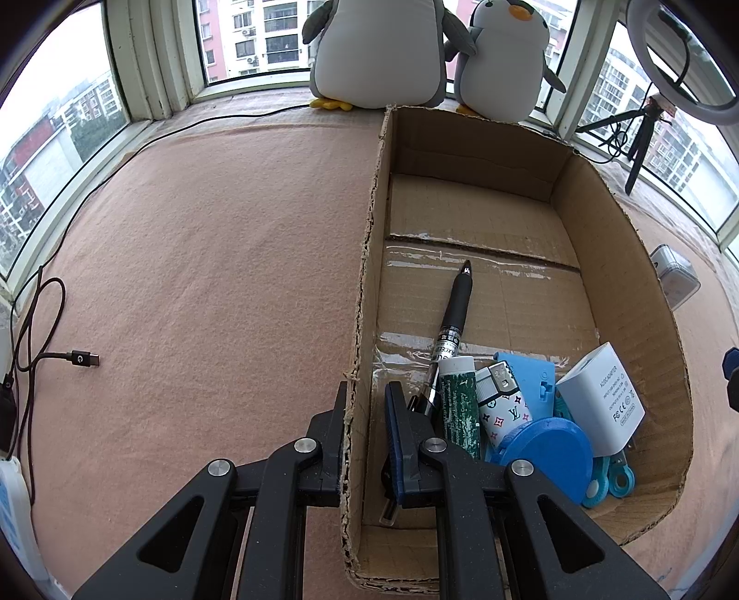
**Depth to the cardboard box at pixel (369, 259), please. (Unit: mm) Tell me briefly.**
From the viewpoint of this photo, the cardboard box at pixel (369, 259) is 104 mm away.

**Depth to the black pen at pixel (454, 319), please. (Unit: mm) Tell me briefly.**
From the viewpoint of this photo, the black pen at pixel (454, 319) is 140 mm away.

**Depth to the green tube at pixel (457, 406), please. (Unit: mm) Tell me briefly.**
From the viewpoint of this photo, the green tube at pixel (457, 406) is 106 mm away.

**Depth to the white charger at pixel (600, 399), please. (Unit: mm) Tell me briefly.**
From the viewpoint of this photo, the white charger at pixel (600, 399) is 91 mm away.

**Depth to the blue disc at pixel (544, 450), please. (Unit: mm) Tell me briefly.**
From the viewpoint of this photo, the blue disc at pixel (544, 450) is 87 mm away.

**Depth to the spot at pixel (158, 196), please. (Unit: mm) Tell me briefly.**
From the viewpoint of this photo, the spot at pixel (158, 196) is 205 mm away.

